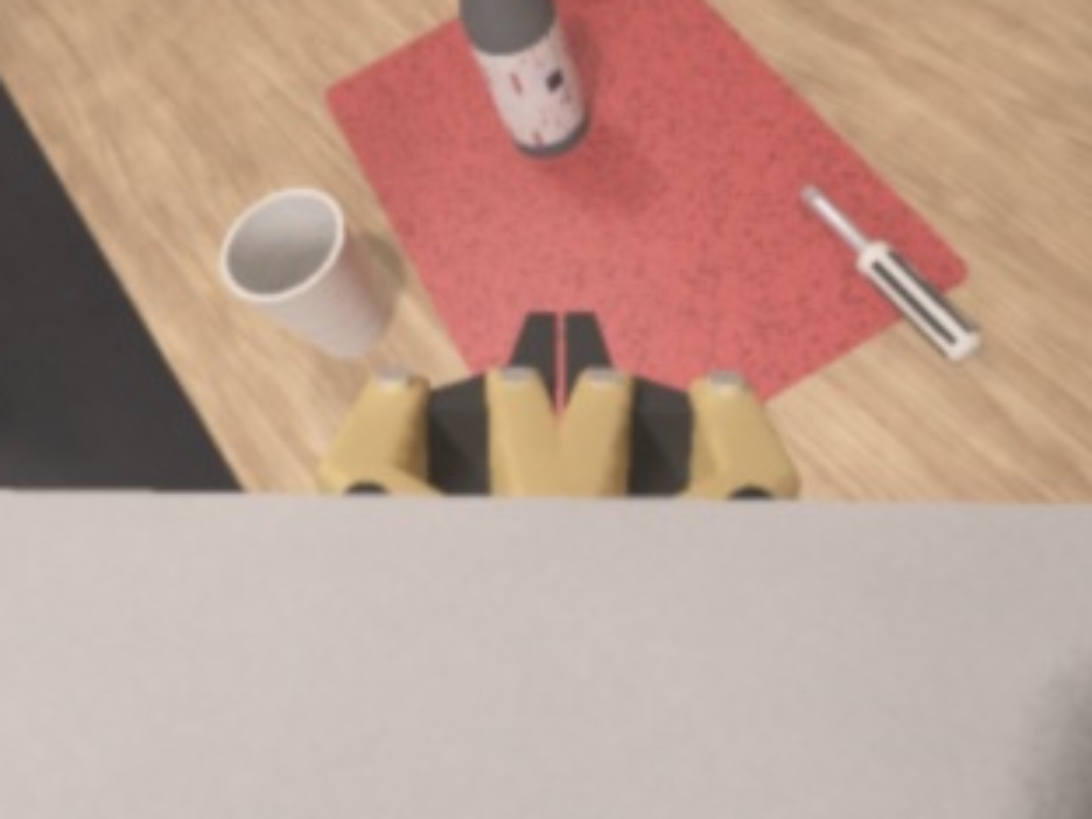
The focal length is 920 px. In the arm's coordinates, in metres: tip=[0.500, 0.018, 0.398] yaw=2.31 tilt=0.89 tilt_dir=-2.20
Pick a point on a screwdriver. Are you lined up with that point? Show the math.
Screwdriver: at (904, 285)
Spot straight below the gripper: (721, 659)
Offset right in the picture ~ 0.105 m
Offset up in the picture ~ 0.175 m
Picture right, in the arm's axes = (cos(yaw), sin(yaw)) = (cos(2.31), sin(2.31)) = (-0.674, 0.739)
Picture up, in the arm's axes = (-sin(yaw), cos(yaw)) = (-0.739, -0.674)
Move = offset right * picture right + offset up * picture up = 0.105 * (-0.674, 0.739) + 0.175 * (-0.739, -0.674) = (-0.200, -0.040) m
Goal = tip + move = (0.500, 0.018) + (-0.200, -0.040) = (0.300, -0.022) m
Length of the move = sqrt((-0.200)**2 + (-0.040)**2) = 0.204 m
Lined up (within 0.02 m)? 0.204 >= 0.02, so no
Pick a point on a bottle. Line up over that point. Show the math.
Bottle: at (516, 40)
Spot straight below the gripper: (721, 659)
Offset right in the picture ~ -0.081 m
Offset up in the picture ~ 0.303 m
Picture right, in the arm's axes = (cos(yaw), sin(yaw)) = (cos(2.31), sin(2.31)) = (-0.674, 0.739)
Picture up, in the arm's axes = (-sin(yaw), cos(yaw)) = (-0.739, -0.674)
Move = offset right * picture right + offset up * picture up = -0.081 * (-0.674, 0.739) + 0.303 * (-0.739, -0.674) = (-0.169, -0.264) m
Goal = tip + move = (0.500, 0.018) + (-0.169, -0.264) = (0.331, -0.246) m
Length of the move = sqrt((-0.169)**2 + (-0.264)**2) = 0.313 m
Lined up before the move (within 0.02 m)? 0.313 >= 0.02, so no
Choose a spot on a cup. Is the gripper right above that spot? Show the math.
Cup: at (288, 257)
Spot straight below the gripper: (721, 659)
Offset right in the picture ~ -0.228 m
Offset up in the picture ~ 0.215 m
Picture right, in the arm's axes = (cos(yaw), sin(yaw)) = (cos(2.31), sin(2.31)) = (-0.674, 0.739)
Picture up, in the arm's axes = (-sin(yaw), cos(yaw)) = (-0.739, -0.674)
Move = offset right * picture right + offset up * picture up = -0.228 * (-0.674, 0.739) + 0.215 * (-0.739, -0.674) = (-0.005, -0.313) m
Goal = tip + move = (0.500, 0.018) + (-0.005, -0.313) = (0.495, -0.295) m
Length of the move = sqrt((-0.005)**2 + (-0.313)**2) = 0.313 m
Lined up (within 0.02 m)? 0.313 >= 0.02, so no
